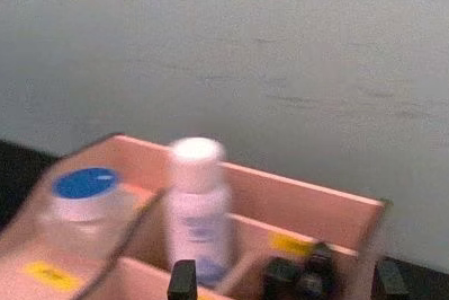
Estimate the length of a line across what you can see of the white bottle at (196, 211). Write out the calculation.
Physical size ≈ 4.3 cm
Opposite edges: (165, 213), (228, 211)
Size in pixels = √((228 − 165)² + (213 − 211)²) = 63 px
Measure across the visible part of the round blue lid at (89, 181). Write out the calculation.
Physical size ≈ 5.0 cm
Opposite edges: (52, 191), (117, 175)
Size in pixels = √((117 − 52)² + (191 − 175)²) = 67 px
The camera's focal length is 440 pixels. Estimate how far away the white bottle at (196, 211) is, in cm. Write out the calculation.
Distance from the camera = focal length × physical size / size in pixels = 440 × 4.3 / 63 = 30.0 cm
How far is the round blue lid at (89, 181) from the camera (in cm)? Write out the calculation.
Distance from the camera = focal length × physical size / size in pixels = 440 × 5.0 / 67 = 32.8 cm
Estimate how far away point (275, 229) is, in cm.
32.2
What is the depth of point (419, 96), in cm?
41.7
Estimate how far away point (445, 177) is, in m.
0.434
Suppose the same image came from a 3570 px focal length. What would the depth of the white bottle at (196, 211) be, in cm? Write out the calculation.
Distance from the camera = focal length × physical size / size in pixels = 3570 × 4.3 / 63 = 243.7 cm
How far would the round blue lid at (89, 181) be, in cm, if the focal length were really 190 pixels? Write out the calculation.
Distance from the camera = focal length × physical size / size in pixels = 190 × 5.0 / 67 = 14.2 cm
